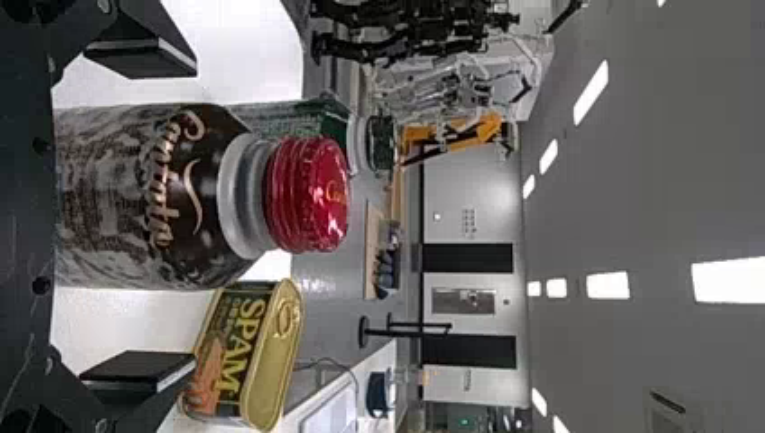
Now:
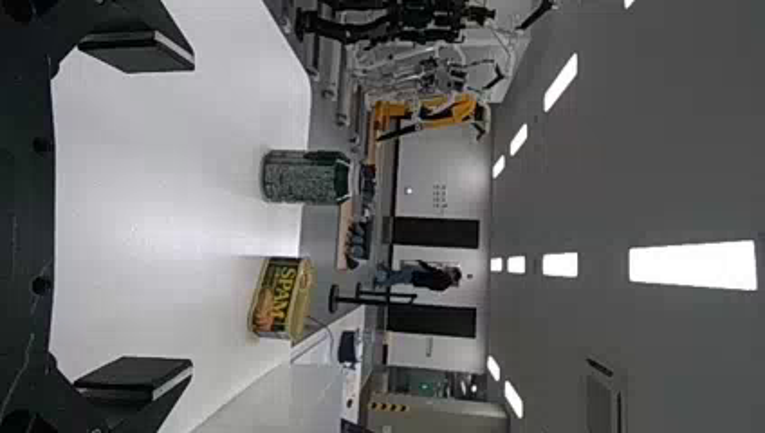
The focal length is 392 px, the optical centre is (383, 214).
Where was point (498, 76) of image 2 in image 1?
[525, 88]
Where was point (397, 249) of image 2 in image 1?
[428, 277]
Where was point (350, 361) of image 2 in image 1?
[381, 410]
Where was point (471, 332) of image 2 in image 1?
[512, 363]
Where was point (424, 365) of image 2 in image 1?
[464, 399]
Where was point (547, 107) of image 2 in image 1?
[577, 120]
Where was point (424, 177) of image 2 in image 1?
[452, 202]
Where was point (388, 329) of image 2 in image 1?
[423, 362]
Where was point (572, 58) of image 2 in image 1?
[602, 65]
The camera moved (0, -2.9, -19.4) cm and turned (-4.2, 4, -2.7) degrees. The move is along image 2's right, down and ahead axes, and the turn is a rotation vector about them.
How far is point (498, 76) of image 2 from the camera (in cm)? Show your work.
In image 1: (525, 88)
Lens distortion: small
Without the rotation = (525, 88) rotated by (4.2, -4, 2.7) degrees = (504, 65)
Parallax in y = 65 − 76 = -11 px
Pixels from centre = 65 − 214 = -149 px
Depth = (focal length × move down − pixels from centre × move ahead) / parallax = (392 × (-2.9) − (-149) × (-19.4)) / (-11) = (-1136.8 − 2890.6) / (-11) = -4027.4 / (-11) = 366.1 cm
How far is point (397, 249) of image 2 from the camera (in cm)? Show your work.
In image 1: (428, 277)
Lens distortion: small
Without the rotation = (428, 277) rotated by (4.2, -4, 2.7) degrees = (398, 249)
Parallax in x = 398 − 397 = 1 px, too small to triangulate
Depth ≈ 748.2 cm
